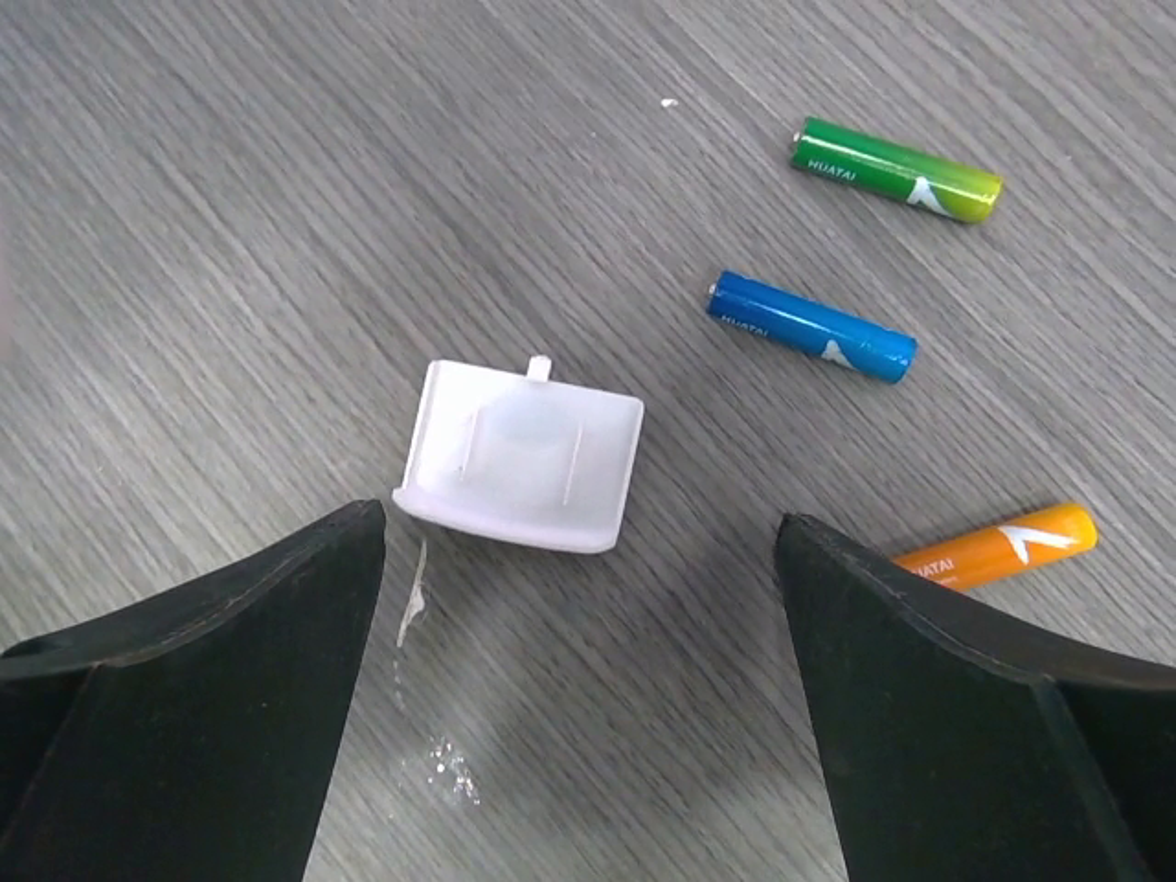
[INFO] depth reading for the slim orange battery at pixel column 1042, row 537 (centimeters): 14
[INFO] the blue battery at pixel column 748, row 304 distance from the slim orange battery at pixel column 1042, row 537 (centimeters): 7
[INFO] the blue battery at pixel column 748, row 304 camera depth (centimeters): 15
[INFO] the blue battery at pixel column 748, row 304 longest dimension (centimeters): 4
